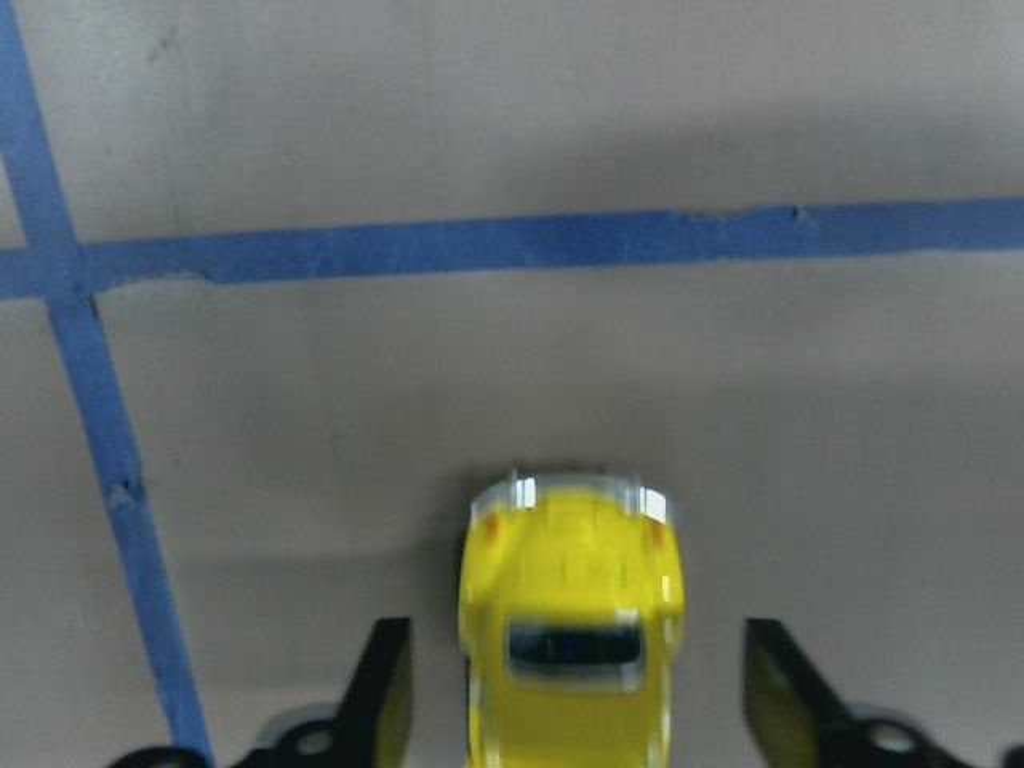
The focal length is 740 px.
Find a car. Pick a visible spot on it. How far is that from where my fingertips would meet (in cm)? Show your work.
Where the fingertips would meet: at (574, 652), depth ≈ 16.0 cm
Car: at (570, 576), depth ≈ 13.9 cm
Forward = object depth − fingertip depth = 13.9 − 16.0 = -2.1 cm
Right of the fingertips ≈ -0.2 cm
Down from the fingertips ≈ -2.2 cm
Straight-line distance = √(forward² + right² + down²) = √((-2.1)² + (-0.2)² + (-2.2)²) = 3.0 cm
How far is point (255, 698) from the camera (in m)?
0.186
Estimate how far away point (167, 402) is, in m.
0.158
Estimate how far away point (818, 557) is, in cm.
16.6
